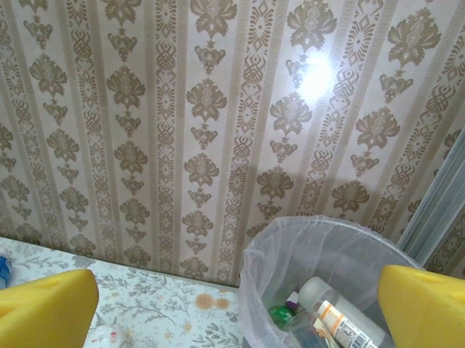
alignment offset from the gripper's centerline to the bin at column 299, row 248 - Right: 4.4 in and down: 9.8 in.
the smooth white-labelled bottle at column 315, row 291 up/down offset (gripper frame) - Down: 12.1 in.
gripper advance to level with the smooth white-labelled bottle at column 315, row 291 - 10.8 in.
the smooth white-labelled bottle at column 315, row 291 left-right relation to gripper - Right.
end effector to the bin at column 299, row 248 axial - 12.4 in.
